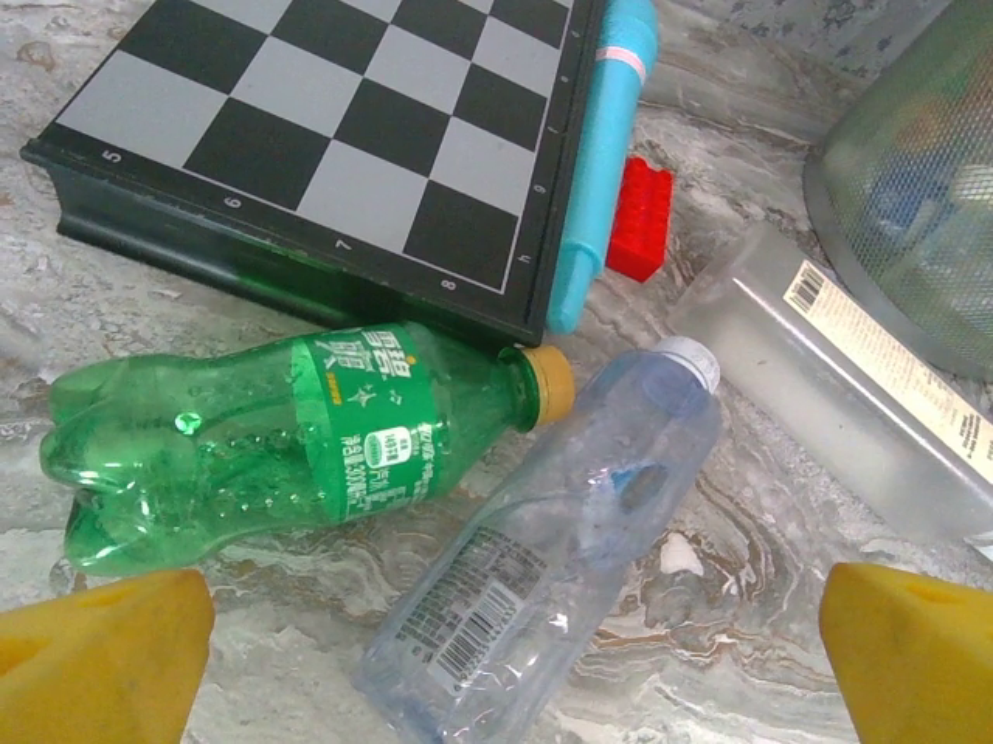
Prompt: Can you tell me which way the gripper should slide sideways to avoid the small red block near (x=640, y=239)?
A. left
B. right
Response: A

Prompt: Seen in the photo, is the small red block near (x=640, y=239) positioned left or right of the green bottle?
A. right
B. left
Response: A

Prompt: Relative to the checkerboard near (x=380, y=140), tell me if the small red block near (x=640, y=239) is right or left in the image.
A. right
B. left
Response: A

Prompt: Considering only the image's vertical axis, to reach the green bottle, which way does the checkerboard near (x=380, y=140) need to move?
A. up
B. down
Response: B

